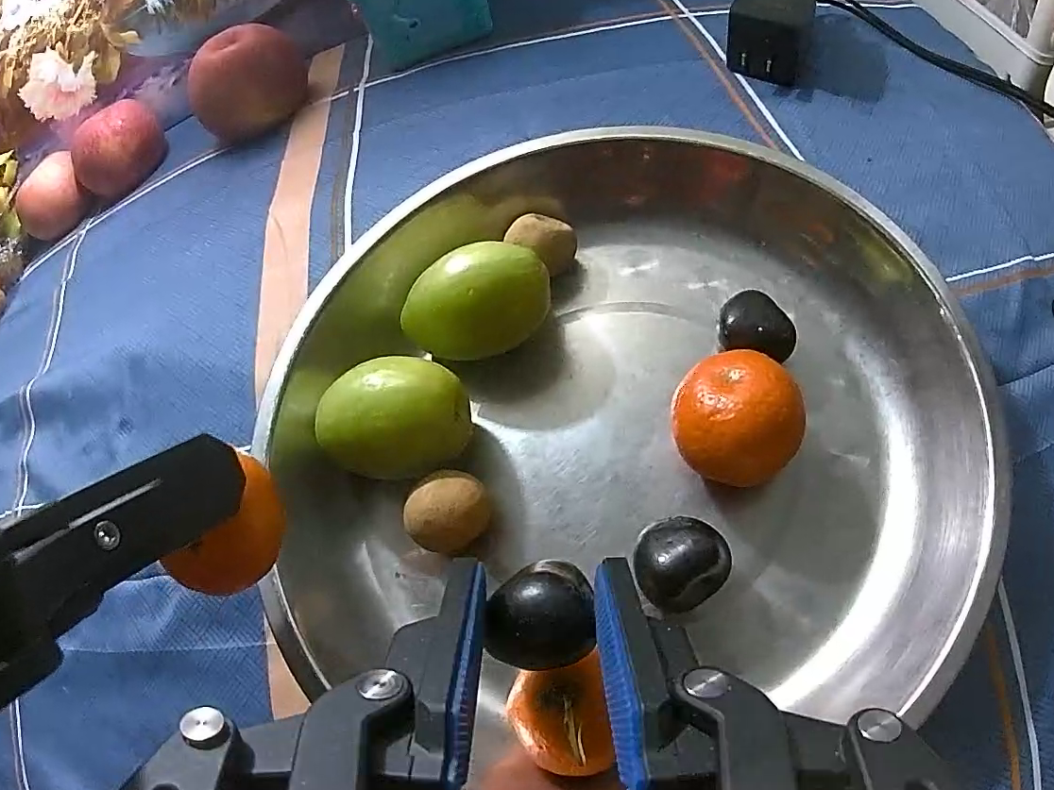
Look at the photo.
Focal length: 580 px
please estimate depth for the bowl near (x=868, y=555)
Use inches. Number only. 6.1
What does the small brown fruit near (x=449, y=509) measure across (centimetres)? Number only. 2.7
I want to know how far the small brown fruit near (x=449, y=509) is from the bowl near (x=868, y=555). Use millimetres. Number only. 131
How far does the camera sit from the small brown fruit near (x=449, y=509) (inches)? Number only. 6.6
